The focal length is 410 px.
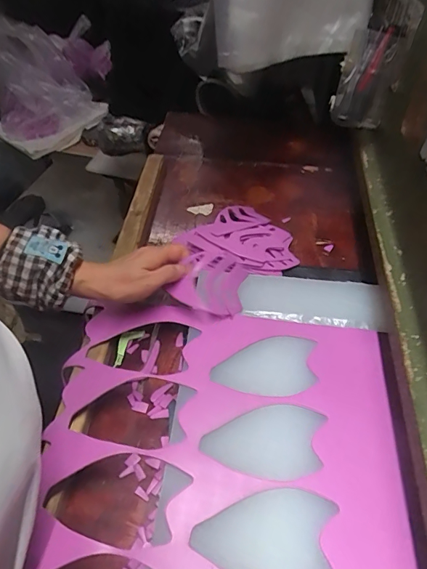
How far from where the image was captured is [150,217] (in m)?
0.691

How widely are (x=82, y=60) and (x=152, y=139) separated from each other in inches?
25.11

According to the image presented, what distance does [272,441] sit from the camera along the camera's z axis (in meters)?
0.401

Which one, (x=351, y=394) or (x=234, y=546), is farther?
(x=351, y=394)

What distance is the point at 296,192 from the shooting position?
78.3 cm

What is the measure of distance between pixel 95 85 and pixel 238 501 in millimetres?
1344

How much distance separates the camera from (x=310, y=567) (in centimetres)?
32.7

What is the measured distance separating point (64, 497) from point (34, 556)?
0.080 meters

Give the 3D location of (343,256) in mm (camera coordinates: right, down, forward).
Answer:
(209, -43, 645)

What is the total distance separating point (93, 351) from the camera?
1.586ft

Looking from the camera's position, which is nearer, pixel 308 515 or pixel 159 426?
pixel 308 515

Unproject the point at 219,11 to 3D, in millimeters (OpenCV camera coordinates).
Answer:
(10, -392, 620)

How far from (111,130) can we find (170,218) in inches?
13.12

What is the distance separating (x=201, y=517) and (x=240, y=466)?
5.9 centimetres

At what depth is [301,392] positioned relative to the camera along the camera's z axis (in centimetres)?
43.7

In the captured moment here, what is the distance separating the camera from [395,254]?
480mm

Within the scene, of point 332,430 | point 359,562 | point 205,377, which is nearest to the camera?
point 359,562

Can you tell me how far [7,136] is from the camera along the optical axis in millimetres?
1196

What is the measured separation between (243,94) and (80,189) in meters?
1.141

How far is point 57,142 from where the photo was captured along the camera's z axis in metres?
1.184

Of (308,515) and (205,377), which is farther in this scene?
(205,377)

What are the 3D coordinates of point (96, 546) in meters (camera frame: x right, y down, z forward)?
(-0.096, 0.216, 0.324)

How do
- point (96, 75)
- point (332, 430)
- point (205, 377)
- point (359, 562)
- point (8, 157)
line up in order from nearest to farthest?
point (359, 562)
point (332, 430)
point (205, 377)
point (96, 75)
point (8, 157)
